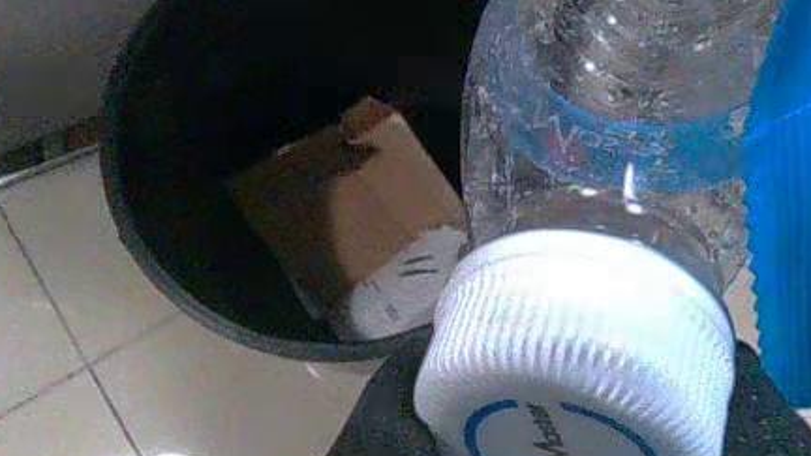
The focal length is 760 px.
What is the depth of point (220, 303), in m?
0.42
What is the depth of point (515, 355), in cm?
6.3
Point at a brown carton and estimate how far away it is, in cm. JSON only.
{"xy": [350, 212], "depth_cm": 61.3}
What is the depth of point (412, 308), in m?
0.53
